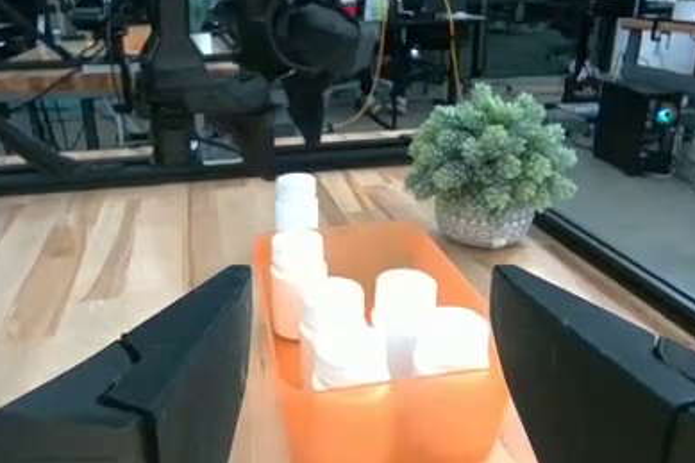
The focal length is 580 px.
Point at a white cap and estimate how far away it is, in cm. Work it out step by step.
Pixel: (351, 349)
Endpoints: (313, 361), (384, 351)
Span in pixels = sqrt((384 - 313)**2 + (361 - 351)**2) = 72 px
Real span ~ 3.8 cm
Distance = focal length * real span / span in pixels = 580 * 3.8 / 72 = 30.6 cm
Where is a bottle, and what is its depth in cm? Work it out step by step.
Pixel: (299, 269)
Endpoints: (298, 231), (298, 338)
Span in pixels = 338 - 231 = 107 px
Real span ~ 7.7 cm
Distance = focal length * real span / span in pixels = 580 * 7.7 / 107 = 41.7 cm
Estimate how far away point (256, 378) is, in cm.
38.8
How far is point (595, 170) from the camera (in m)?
3.60
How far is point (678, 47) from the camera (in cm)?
351.0
